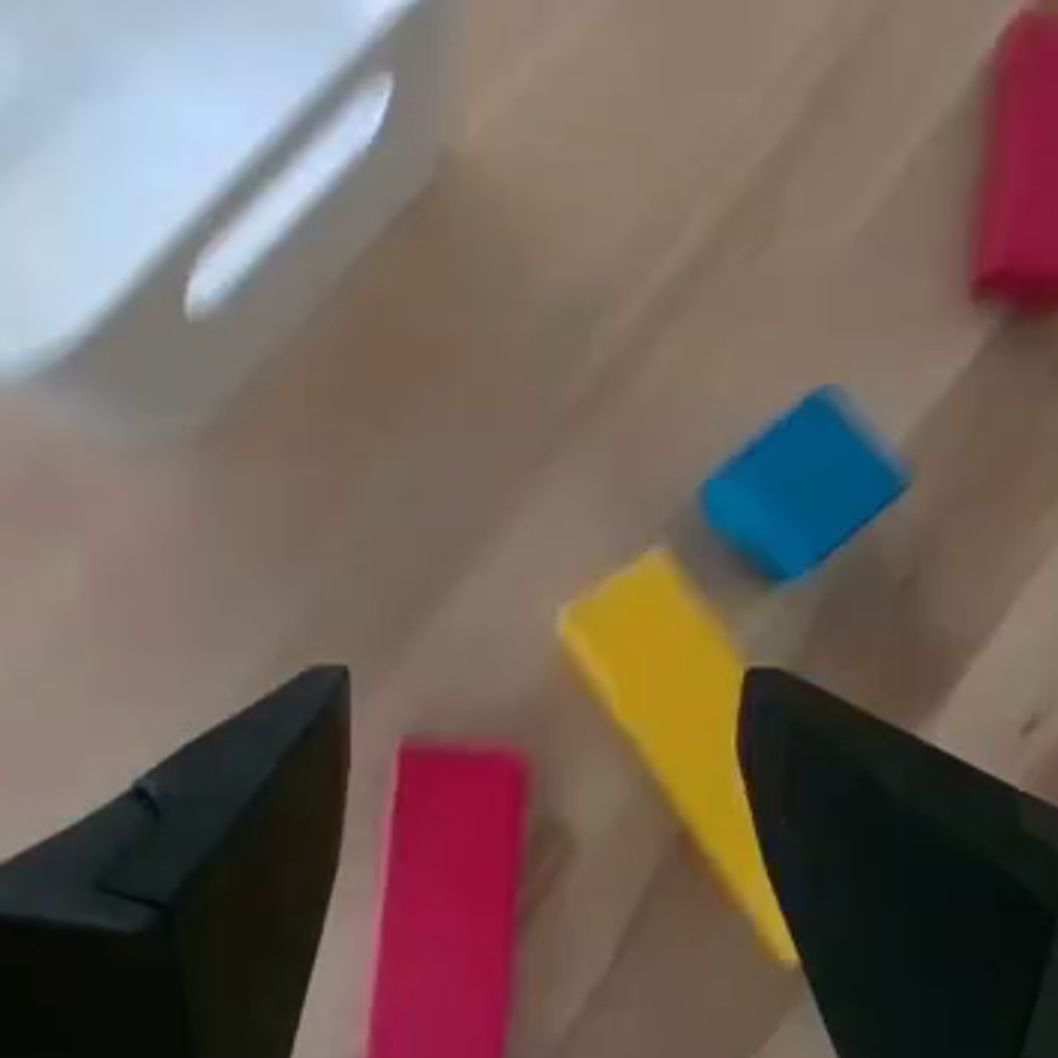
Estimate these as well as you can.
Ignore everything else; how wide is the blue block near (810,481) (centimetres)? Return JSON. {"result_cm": 3.7}
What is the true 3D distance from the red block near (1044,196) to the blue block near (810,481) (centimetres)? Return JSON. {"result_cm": 10.2}
